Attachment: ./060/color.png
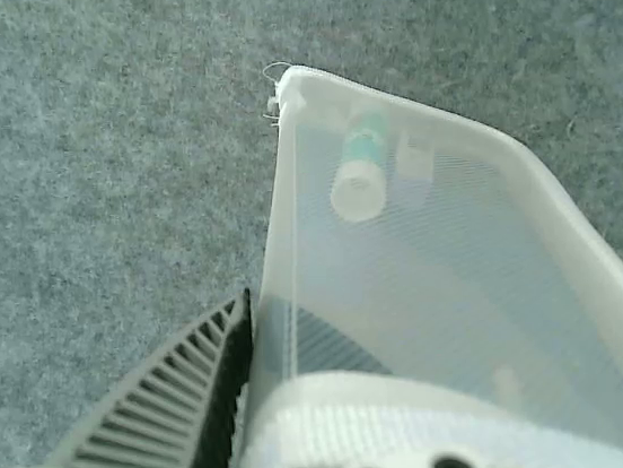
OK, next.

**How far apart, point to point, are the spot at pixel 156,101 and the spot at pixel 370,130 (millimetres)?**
107mm

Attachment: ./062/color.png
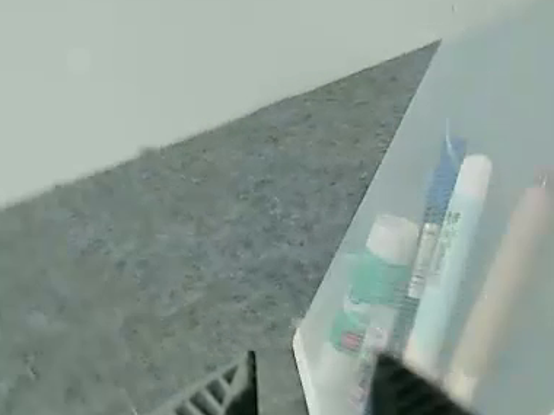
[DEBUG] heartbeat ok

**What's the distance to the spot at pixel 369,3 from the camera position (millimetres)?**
582mm

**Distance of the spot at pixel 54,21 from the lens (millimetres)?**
445mm

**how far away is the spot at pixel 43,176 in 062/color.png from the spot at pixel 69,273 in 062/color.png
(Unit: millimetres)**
111mm

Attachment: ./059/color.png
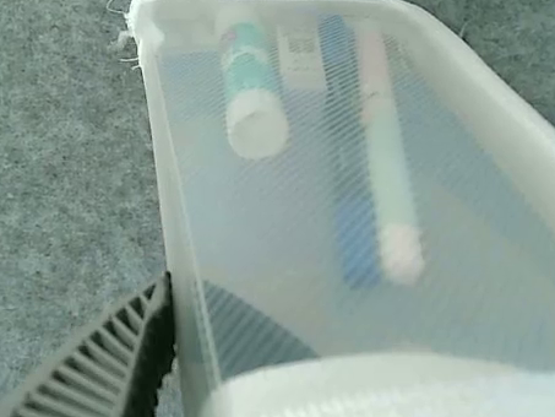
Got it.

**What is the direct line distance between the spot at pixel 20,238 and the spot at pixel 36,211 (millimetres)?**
13mm

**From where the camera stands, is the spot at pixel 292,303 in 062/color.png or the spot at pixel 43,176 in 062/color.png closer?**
The spot at pixel 292,303 in 062/color.png

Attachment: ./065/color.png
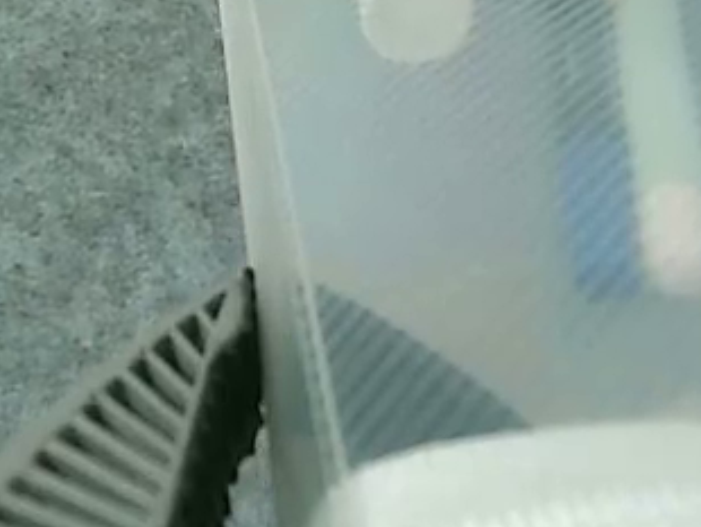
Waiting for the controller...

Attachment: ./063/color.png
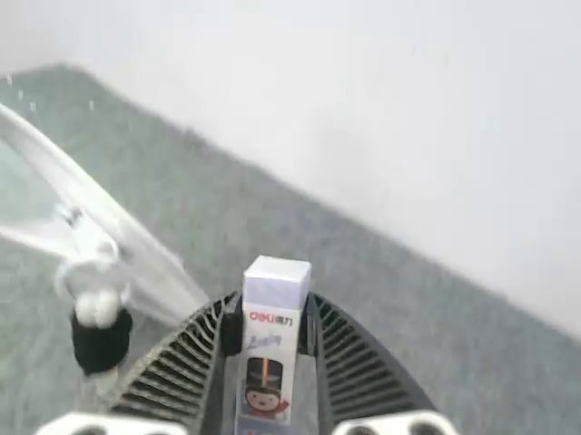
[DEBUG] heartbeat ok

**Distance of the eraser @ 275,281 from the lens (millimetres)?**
116mm

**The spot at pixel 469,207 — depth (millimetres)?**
395mm

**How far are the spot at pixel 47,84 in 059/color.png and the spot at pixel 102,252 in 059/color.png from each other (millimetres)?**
78mm

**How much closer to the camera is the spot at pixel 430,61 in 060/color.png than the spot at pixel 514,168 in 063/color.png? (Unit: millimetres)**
84mm

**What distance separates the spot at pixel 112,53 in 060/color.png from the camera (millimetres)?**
260mm

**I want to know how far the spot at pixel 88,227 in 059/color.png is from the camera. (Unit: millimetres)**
234mm

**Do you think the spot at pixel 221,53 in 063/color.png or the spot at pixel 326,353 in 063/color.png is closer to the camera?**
The spot at pixel 326,353 in 063/color.png

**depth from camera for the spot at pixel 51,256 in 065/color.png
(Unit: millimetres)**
241mm

